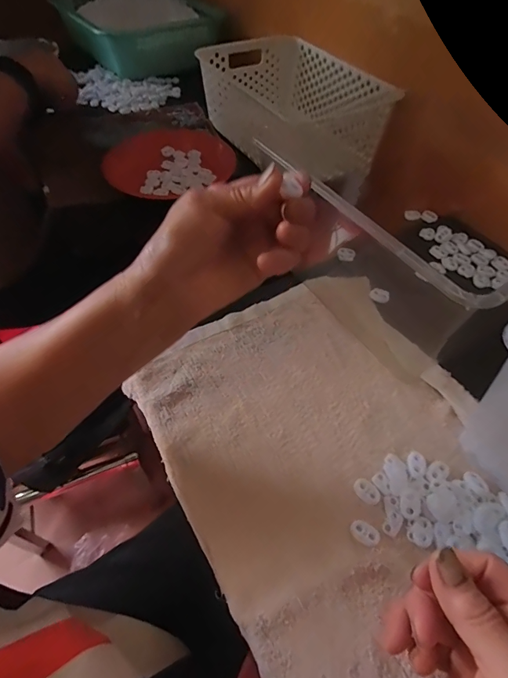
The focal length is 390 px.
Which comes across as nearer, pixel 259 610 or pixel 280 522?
pixel 259 610

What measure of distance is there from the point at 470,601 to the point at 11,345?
326 mm

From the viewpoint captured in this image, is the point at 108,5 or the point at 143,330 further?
the point at 108,5

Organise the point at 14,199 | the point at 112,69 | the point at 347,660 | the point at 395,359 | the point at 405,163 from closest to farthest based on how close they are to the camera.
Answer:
the point at 347,660 → the point at 395,359 → the point at 405,163 → the point at 14,199 → the point at 112,69

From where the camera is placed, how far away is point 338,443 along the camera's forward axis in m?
0.347

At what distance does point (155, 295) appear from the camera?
249mm

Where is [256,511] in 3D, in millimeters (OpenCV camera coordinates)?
(2, 140, 314)

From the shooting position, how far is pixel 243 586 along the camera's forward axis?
28.3 centimetres

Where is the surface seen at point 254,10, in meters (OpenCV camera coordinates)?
(0.002, -0.693, 0.818)

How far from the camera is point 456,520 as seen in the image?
29.3 centimetres

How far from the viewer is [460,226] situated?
53.0 centimetres

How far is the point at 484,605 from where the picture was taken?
0.653 ft

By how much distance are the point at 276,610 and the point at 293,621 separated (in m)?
0.013

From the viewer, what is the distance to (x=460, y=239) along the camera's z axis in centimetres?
51.5

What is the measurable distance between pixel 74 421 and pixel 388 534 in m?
0.258

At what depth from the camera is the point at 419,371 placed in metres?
0.389

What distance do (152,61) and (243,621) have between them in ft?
3.233

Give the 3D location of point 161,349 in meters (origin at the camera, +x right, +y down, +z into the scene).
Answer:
(-0.068, 0.008, 0.284)

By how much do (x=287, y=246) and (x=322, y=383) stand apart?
0.553ft

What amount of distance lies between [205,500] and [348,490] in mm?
119

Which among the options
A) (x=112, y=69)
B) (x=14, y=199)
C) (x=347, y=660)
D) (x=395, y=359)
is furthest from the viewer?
(x=112, y=69)

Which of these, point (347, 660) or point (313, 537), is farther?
point (313, 537)

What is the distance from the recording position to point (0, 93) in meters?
0.510
